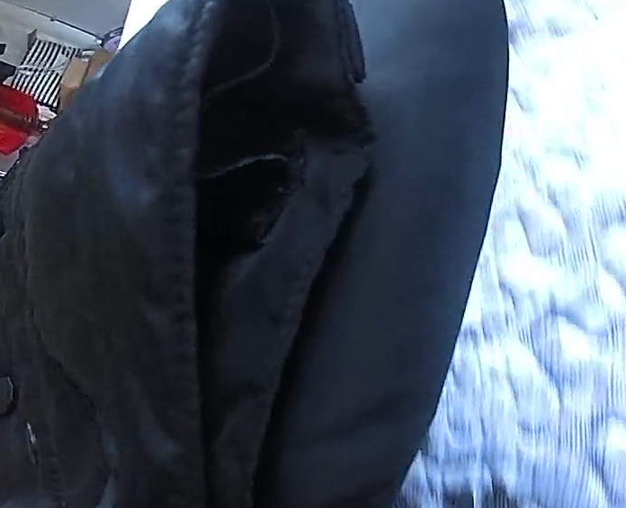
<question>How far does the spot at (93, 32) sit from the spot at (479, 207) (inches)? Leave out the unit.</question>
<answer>118.7</answer>
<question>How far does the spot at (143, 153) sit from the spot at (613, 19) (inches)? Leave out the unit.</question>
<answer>8.3</answer>
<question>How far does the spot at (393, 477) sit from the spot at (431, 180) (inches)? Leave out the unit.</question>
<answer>2.4</answer>
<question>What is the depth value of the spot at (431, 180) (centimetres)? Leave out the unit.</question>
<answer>11.5</answer>
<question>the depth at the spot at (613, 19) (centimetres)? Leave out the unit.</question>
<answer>19.8</answer>
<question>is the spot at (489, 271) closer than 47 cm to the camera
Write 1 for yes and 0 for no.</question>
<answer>1</answer>
